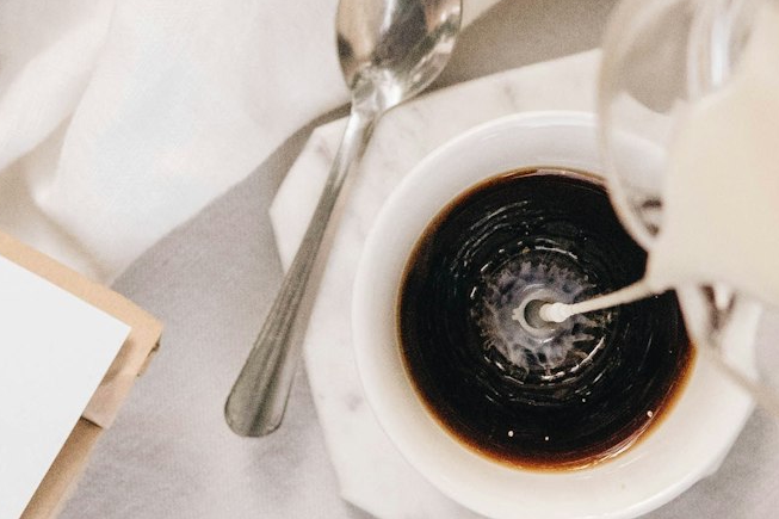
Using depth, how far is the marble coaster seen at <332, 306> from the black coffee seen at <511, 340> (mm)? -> 44 millimetres.
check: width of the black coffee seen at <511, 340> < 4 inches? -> Yes.
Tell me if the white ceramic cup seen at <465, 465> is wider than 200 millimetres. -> No.
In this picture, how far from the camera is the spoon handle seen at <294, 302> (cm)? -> 42.2 centimetres.
